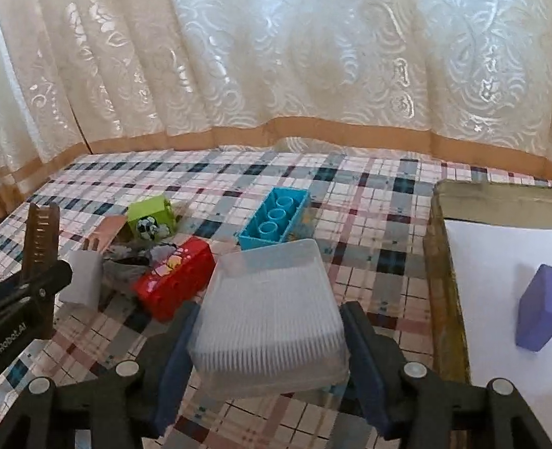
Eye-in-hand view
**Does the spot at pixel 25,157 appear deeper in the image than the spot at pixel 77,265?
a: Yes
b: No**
a: Yes

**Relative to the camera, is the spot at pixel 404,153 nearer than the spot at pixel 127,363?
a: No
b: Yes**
a: No

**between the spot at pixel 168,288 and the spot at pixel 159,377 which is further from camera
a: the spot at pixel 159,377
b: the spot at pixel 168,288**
b: the spot at pixel 168,288

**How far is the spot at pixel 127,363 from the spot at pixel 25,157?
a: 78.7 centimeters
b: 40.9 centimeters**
a: 78.7 centimeters

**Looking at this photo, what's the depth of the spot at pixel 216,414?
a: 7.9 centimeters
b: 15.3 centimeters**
b: 15.3 centimeters

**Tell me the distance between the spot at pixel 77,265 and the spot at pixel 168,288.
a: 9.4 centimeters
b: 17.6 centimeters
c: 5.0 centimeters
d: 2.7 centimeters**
a: 9.4 centimeters

